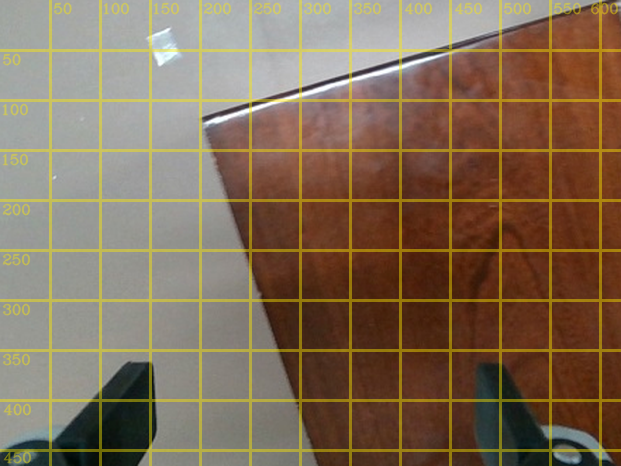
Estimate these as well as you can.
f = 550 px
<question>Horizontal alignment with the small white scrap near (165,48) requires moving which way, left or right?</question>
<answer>Left</answer>
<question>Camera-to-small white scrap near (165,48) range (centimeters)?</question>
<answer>51.2cm</answer>
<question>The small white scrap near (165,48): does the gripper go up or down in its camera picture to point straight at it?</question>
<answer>Up</answer>
